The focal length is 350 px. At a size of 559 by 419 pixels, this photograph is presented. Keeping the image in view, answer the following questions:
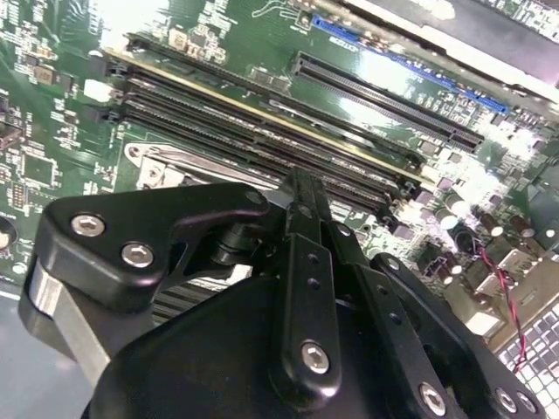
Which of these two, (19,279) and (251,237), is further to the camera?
(19,279)

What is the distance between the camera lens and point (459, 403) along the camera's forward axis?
0.272 ft

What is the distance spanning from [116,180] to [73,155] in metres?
0.024

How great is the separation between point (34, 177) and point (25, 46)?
66 mm

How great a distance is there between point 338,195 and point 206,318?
122mm

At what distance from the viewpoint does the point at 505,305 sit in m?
0.187

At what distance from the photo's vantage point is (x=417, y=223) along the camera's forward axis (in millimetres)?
188

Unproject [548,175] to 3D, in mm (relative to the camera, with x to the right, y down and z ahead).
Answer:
(133, -16, 168)

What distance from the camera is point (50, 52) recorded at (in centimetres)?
15.1

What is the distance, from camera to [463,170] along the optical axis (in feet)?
0.565

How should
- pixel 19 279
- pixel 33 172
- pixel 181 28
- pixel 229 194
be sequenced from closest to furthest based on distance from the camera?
1. pixel 229 194
2. pixel 181 28
3. pixel 33 172
4. pixel 19 279

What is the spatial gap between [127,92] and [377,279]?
0.131 meters

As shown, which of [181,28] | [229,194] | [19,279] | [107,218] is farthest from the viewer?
[19,279]

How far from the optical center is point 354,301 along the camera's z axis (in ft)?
0.308

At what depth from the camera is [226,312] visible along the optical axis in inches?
2.85

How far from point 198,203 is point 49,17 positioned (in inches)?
4.72

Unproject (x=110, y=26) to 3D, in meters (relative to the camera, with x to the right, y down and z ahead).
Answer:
(-0.071, -0.077, 0.145)

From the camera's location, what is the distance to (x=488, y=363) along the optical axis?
8.7 cm

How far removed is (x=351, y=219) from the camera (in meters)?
0.188

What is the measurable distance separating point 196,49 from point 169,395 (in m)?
0.137

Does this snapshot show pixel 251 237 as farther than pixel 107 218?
Yes

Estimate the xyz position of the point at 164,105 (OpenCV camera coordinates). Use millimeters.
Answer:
(-52, -47, 157)
